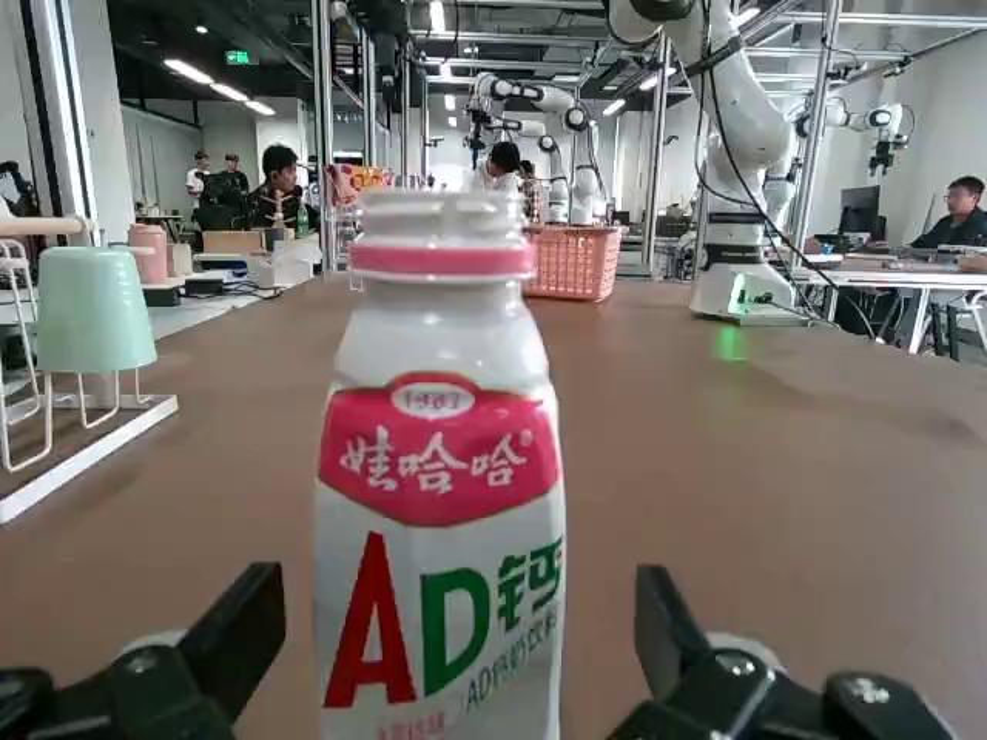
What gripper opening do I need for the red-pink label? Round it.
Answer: It's about 3 centimeters across.
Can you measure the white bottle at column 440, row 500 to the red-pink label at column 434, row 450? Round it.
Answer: My estimate is 1 centimeter.
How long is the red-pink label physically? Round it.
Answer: 5 centimeters or so.
